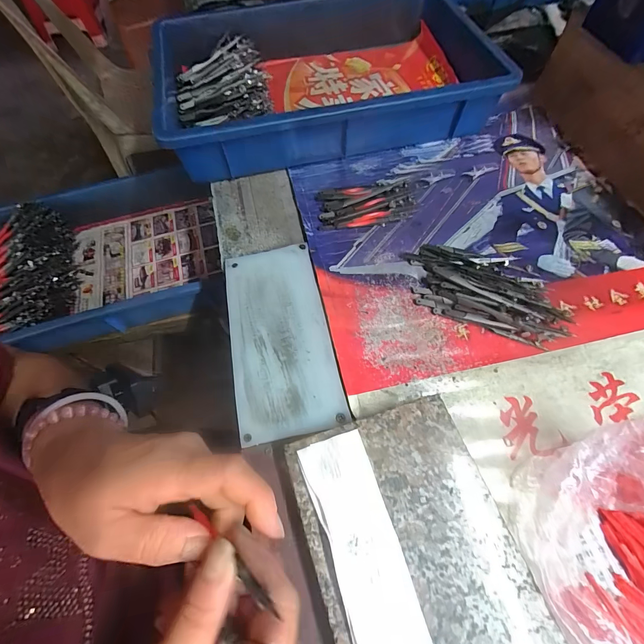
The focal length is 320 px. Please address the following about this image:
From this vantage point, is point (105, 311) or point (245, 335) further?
point (105, 311)

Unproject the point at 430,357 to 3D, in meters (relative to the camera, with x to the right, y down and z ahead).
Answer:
(0.101, 0.033, 0.306)

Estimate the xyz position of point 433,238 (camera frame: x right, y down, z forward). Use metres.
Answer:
(0.125, -0.094, 0.366)

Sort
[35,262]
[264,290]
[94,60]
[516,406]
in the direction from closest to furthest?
[516,406] < [264,290] < [35,262] < [94,60]

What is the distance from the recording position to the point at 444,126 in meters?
0.418

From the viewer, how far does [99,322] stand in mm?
483

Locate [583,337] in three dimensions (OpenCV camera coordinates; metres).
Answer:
(0.248, 0.015, 0.312)

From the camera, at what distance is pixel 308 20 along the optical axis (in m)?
0.492

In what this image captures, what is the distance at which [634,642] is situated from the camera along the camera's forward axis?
0.197 metres

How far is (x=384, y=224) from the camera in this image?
37.7cm

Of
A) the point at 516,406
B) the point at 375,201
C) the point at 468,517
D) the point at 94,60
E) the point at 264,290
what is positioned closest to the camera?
the point at 468,517

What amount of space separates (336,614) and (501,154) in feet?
1.693

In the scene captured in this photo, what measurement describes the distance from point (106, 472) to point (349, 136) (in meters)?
0.412

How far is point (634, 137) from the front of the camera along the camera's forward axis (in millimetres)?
369

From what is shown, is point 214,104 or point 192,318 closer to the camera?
point 214,104

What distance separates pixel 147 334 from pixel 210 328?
13.95 inches

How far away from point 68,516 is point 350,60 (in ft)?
2.186

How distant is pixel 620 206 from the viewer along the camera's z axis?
0.384 meters

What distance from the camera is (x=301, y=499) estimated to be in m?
0.232

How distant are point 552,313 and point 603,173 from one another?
0.247 metres

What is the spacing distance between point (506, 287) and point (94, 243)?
0.698m

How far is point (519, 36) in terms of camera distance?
1.664 feet

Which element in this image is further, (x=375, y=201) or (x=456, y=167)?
(x=456, y=167)
